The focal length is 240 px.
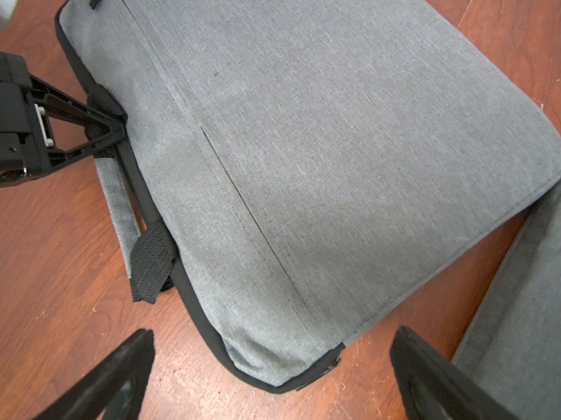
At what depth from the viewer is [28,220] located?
23.3 centimetres

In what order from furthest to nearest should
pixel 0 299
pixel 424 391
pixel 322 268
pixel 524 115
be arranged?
pixel 0 299
pixel 524 115
pixel 322 268
pixel 424 391

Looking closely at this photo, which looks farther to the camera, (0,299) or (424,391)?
(0,299)

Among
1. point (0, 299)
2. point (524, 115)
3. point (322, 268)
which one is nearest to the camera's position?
point (322, 268)

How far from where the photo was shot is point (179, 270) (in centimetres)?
19.2

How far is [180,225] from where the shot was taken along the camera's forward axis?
192mm

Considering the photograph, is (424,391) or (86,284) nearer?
(424,391)

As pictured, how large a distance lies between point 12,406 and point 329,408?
25.4 cm

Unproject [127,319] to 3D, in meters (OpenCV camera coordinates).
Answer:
(-0.129, 0.085, 0.205)

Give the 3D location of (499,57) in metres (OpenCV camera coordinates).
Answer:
(0.210, -0.137, 0.232)

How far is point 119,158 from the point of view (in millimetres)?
218

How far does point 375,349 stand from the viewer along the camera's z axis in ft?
0.60

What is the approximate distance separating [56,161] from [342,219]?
0.21m

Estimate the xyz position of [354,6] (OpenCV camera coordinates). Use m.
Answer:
(0.067, -0.171, 0.217)

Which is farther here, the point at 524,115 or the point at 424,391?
the point at 524,115

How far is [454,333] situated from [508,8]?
0.30 metres

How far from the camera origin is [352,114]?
19.2 centimetres

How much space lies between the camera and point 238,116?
19.5 cm

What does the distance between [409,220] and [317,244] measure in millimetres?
69

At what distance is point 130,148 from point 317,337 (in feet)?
0.70

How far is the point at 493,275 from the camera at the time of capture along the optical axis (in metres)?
0.19

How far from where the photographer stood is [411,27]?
0.21 metres

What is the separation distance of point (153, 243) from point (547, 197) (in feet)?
0.99
